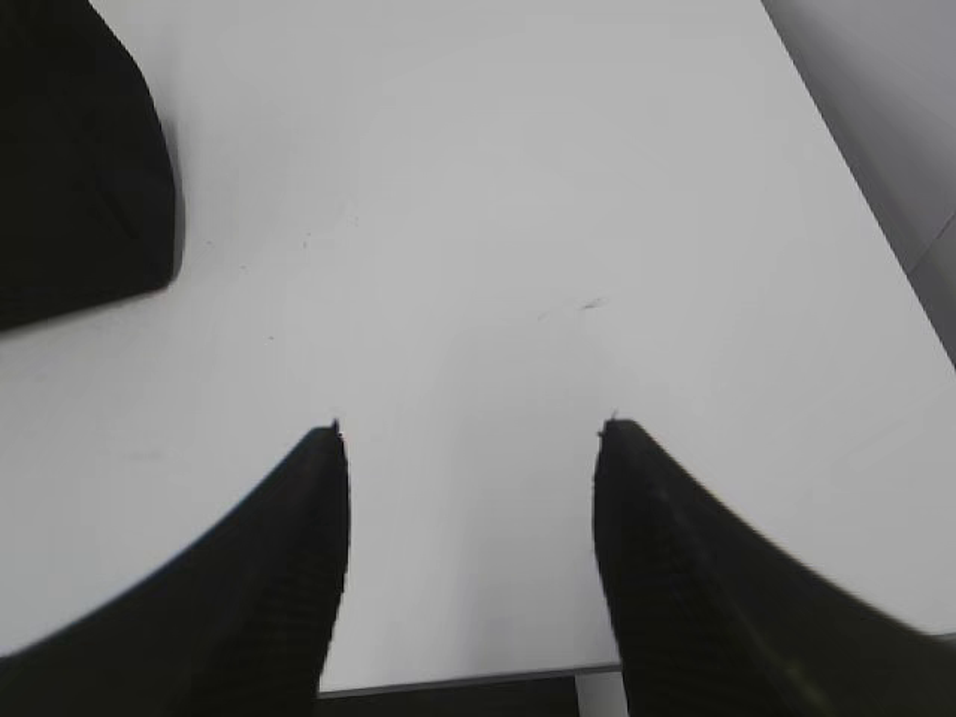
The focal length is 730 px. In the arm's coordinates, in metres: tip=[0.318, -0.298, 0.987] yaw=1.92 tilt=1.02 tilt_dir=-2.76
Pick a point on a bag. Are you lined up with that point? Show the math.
Bag: pixel (75, 165)
Where the gripper would land if it went straight down: (491, 686)
Gap right in the picture: about -0.179 m
Gap up in the picture: about 0.200 m
Picture right, in the arm's axes = (cos(yaw), sin(yaw)) = (cos(1.92), sin(1.92)) = (-0.342, 0.940)
Picture up, in the arm's axes = (-sin(yaw), cos(yaw)) = (-0.940, -0.342)
Move = gap right * picture right + gap up * picture up = -0.179 * (-0.342, 0.940) + 0.200 * (-0.940, -0.342) = (-0.127, -0.237) m
Target = tip + move = (0.318, -0.298) + (-0.127, -0.237) = (0.191, -0.535) m
Length of the move = sqrt((-0.127)^2 + (-0.237)^2) = 0.269 m
Lined up (within 0.02 m)? 0.269 >= 0.02, so no
